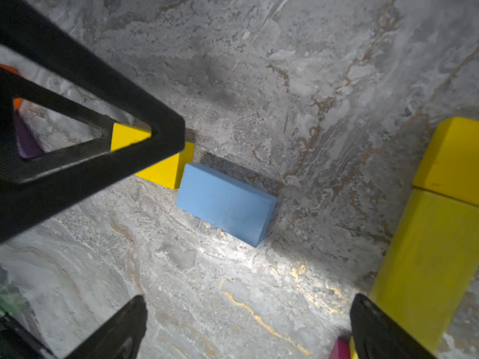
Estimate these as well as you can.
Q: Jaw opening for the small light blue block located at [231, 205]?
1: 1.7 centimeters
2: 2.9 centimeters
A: 2
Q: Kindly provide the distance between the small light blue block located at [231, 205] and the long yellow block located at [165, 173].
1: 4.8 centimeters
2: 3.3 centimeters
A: 1
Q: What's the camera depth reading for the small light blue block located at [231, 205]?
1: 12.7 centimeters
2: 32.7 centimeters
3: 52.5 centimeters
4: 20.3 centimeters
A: 1
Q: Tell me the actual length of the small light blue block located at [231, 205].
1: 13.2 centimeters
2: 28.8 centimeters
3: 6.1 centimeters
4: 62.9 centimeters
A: 3
